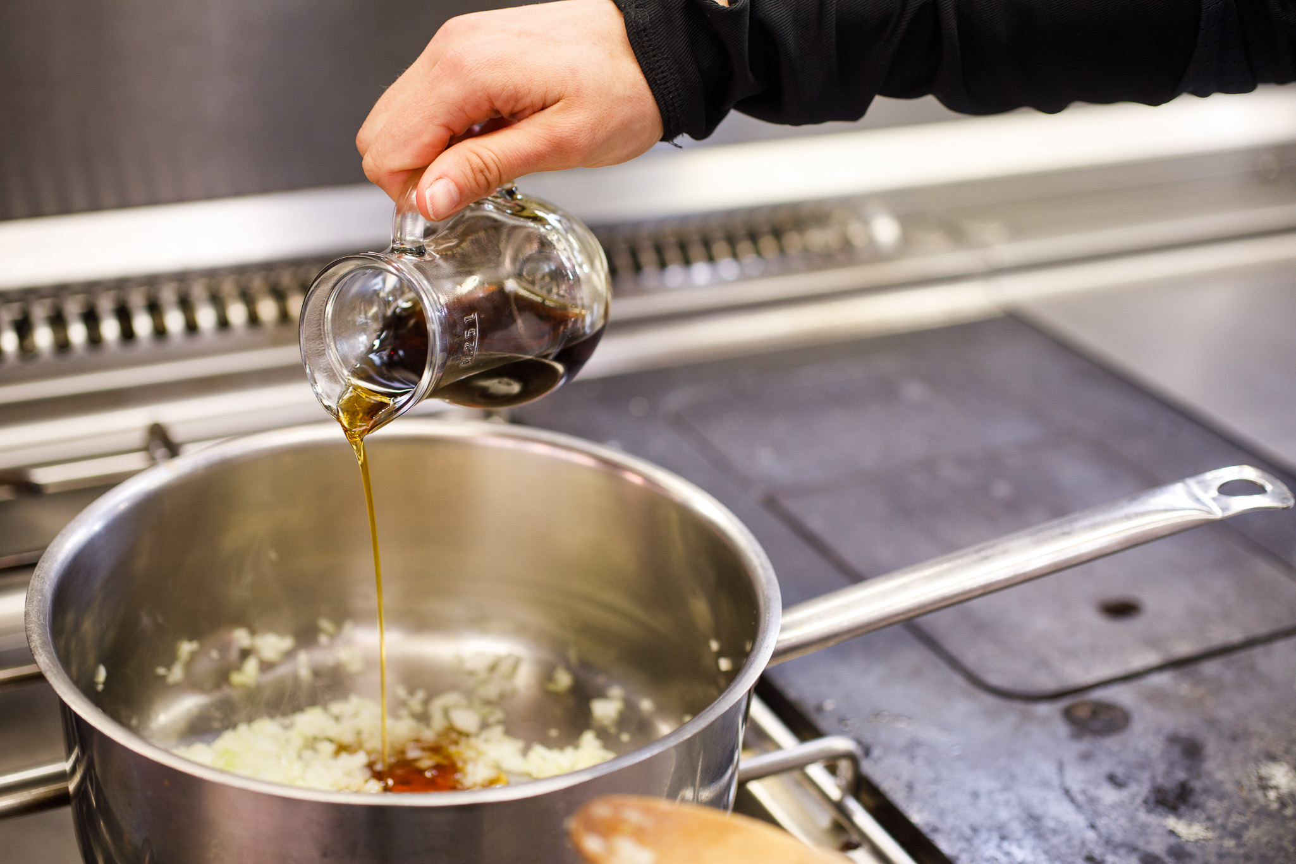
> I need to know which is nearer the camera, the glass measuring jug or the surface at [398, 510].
the glass measuring jug
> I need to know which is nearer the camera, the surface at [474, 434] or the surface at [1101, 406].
the surface at [474, 434]
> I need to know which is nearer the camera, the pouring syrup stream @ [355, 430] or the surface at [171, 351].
the pouring syrup stream @ [355, 430]
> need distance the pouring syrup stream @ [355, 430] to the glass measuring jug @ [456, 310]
61 millimeters
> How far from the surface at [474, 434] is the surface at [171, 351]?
186 millimeters
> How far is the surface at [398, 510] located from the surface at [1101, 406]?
373 millimeters
